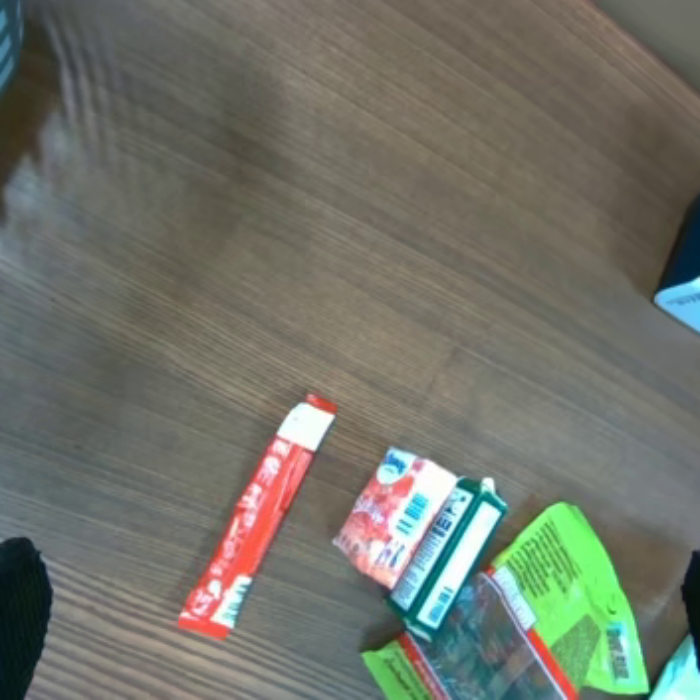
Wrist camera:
Counting objects from the left edge of the photo, would the long red packet at pixel 213,607 be counted before the snack packet at pixel 538,631?

Yes.

Suppose someone mistakenly exchanged the positions of the snack packet at pixel 538,631 and the long red packet at pixel 213,607. Would the long red packet at pixel 213,607 end up on the left or right of the snack packet at pixel 538,631 from this camera's view?

Right.

